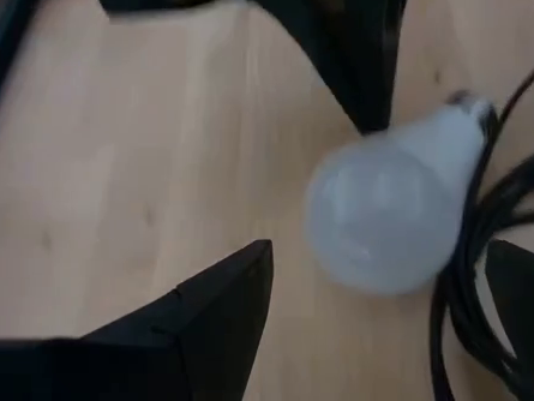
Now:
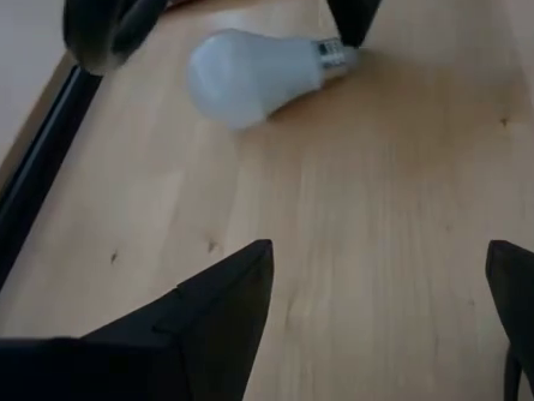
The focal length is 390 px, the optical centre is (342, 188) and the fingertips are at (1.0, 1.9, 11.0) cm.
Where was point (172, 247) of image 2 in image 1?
[109, 228]
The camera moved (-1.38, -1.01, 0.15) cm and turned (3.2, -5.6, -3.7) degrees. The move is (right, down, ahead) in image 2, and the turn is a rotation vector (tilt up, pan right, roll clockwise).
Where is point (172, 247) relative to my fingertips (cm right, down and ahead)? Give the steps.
Match in image 1: (109, 228)
Lens distortion: small, but the point shifts too little to triangulate reliably
Depth by eye ~ 24.8 cm
Right of the camera = (x - centre x) * depth / focal length = (172 - 342) * 24.8 / 390 = -10.8 cm
Down from the camera = (y - centre y) * depth / focal length = (247 - 188) * 24.8 / 390 = 3.8 cm
From the fingertips = (right, down, depth) - fingertips = (-10.8, 3.8, 24.8) - (1.0, 1.9, 11.0) = (-11.8, 1.9, 13.8) cm
Between the fingers? no
